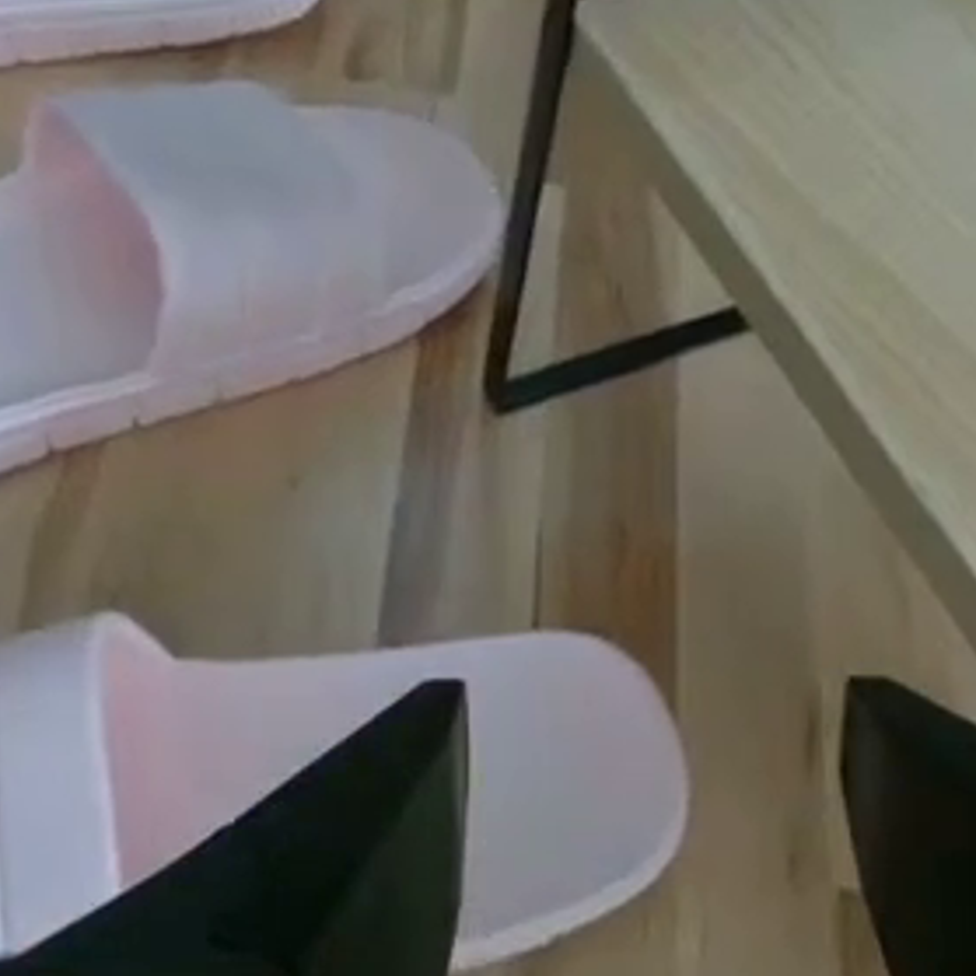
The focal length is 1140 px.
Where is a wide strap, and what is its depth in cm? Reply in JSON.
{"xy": [236, 176], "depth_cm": 32.2}
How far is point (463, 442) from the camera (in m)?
0.361
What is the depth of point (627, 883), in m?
0.275
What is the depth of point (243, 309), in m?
0.321
